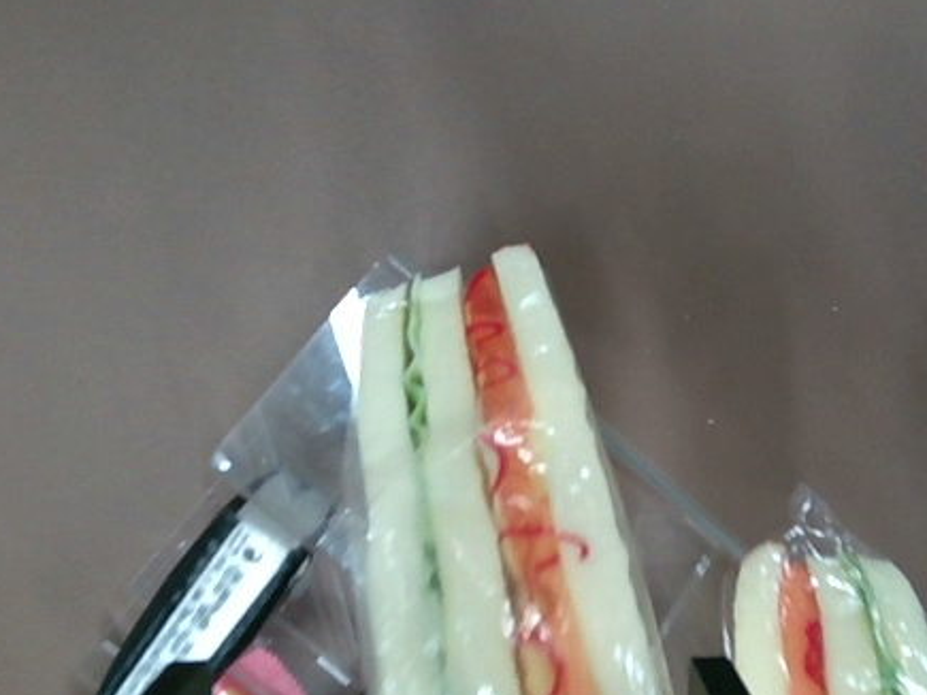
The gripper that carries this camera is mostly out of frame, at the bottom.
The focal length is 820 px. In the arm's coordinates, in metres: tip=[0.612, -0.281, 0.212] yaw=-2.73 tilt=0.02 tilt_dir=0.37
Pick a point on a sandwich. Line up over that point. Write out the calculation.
Sandwich: at (510, 608)
Going straight down, the gripper lands at: (458, 666)
Offset right in the image ~ 0.010 m
Offset up in the image ~ 0.013 m
Image right, in the arm's axes = (cos(yaw), sin(yaw)) = (cos(-2.73), sin(-2.73)) = (-0.916, -0.400)
Image up, in the arm's axes = (-sin(yaw), cos(yaw)) = (0.400, -0.916)
Move = offset right * image right + offset up * image up = 0.010 * (-0.916, -0.400) + 0.013 * (0.400, -0.916) = (-0.004, -0.016) m
New position = tip + move = (0.612, -0.281) + (-0.004, -0.016) = (0.608, -0.297) m
Distance to move = sqrt((-0.004)**2 + (-0.016)**2) = 0.016 m
Already lined up (within 0.02 m)? 0.016 < 0.02, so yes
